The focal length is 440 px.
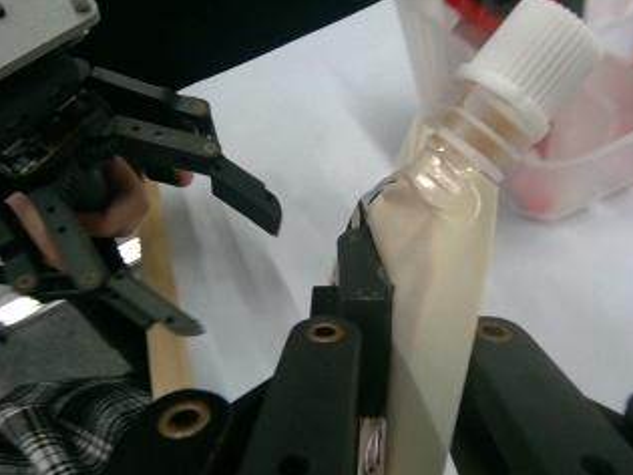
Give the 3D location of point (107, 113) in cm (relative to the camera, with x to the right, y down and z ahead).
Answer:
(-9.5, -5.6, 20.4)

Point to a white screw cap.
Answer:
(529,49)

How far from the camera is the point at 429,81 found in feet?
0.826

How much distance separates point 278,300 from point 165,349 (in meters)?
0.068

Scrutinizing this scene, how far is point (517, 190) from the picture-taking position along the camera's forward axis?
0.685ft

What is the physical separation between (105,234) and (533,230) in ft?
0.715

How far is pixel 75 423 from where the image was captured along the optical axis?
0.296 meters

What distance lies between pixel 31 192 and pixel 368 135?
0.653 feet

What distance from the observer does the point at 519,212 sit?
224mm

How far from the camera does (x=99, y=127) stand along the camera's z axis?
20.0 centimetres

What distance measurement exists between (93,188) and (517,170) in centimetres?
20.2

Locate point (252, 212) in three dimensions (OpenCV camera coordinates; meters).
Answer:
(-0.029, -0.012, 0.205)

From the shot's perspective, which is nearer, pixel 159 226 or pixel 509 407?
pixel 509 407

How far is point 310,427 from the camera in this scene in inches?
2.10

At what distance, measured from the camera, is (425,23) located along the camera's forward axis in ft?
0.705

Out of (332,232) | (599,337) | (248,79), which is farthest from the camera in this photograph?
(248,79)

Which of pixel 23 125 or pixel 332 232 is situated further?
pixel 332 232

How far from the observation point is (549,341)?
0.184 m
